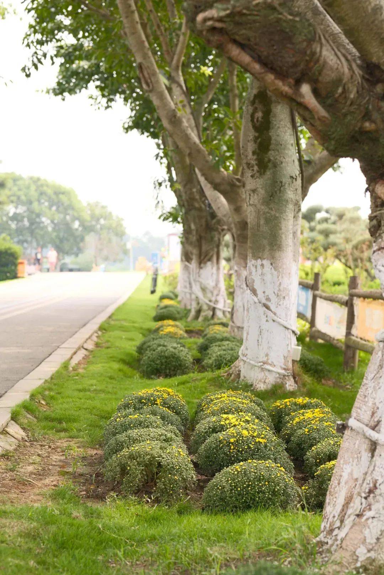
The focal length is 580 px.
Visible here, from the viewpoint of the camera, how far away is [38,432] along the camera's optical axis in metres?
5.73

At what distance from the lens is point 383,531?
2.90 meters

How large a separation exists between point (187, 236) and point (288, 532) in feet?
44.8

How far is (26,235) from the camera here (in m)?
77.2

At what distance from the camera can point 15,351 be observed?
380 inches

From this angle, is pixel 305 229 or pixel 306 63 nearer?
pixel 306 63

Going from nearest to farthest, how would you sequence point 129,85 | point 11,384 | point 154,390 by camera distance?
point 154,390 → point 11,384 → point 129,85

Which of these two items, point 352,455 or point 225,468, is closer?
point 352,455

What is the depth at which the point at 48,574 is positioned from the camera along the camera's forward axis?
2.78 m

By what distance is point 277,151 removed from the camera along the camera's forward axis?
23.5 ft

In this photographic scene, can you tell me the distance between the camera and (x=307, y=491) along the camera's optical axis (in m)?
4.31

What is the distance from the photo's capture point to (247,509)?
12.7 feet

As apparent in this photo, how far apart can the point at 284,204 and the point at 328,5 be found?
4.10m

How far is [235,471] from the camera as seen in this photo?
159 inches

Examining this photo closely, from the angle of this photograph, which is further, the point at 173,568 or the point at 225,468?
the point at 225,468

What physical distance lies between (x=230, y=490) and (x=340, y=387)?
16.0 feet

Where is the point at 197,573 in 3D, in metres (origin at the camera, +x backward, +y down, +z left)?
(-2.81, 1.38, -0.03)

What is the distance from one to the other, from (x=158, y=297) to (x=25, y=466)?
67.3ft

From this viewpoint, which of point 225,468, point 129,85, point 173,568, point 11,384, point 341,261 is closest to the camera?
point 173,568

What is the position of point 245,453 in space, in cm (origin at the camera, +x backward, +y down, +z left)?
(-451, 128, -41)

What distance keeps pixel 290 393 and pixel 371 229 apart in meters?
3.97

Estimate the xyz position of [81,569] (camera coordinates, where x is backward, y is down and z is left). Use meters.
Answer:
(-2.90, 1.40, 0.55)

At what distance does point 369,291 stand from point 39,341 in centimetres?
604
